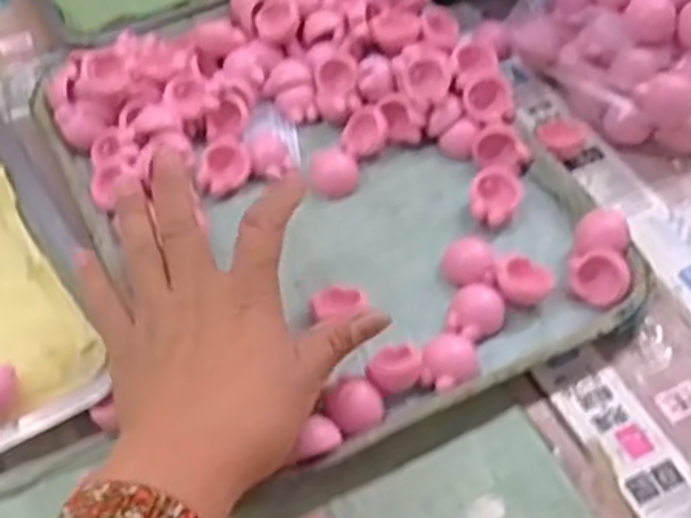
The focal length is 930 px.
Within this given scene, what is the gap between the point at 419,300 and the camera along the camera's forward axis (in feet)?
1.677

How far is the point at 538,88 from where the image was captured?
61.6 cm

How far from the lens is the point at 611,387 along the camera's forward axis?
483mm

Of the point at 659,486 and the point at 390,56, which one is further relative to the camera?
the point at 390,56

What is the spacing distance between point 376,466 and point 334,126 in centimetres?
23.1

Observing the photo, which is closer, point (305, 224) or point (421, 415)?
point (421, 415)

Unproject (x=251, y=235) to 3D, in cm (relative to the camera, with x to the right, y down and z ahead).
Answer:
(-4.5, -1.1, 43.5)

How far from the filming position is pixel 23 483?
45.0 cm

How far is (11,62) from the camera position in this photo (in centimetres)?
64.1

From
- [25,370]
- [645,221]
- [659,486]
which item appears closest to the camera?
[659,486]

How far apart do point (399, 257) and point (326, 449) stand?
13.5cm

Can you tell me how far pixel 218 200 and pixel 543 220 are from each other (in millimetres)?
191

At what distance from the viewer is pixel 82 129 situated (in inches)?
22.32

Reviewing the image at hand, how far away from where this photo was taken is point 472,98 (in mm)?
564

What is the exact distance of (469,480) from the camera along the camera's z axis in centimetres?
44.7

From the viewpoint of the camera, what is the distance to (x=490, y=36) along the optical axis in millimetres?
631

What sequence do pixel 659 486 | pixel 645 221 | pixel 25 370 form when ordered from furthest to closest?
pixel 645 221
pixel 25 370
pixel 659 486

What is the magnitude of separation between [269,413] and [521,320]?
17.9 cm

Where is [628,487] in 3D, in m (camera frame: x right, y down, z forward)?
(0.135, 0.110, 0.449)

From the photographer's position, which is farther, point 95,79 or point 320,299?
point 95,79

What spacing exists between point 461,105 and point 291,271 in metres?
0.147

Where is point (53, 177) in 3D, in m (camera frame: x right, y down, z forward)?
(-0.175, -0.049, 0.550)

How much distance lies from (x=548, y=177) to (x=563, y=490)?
0.192 metres
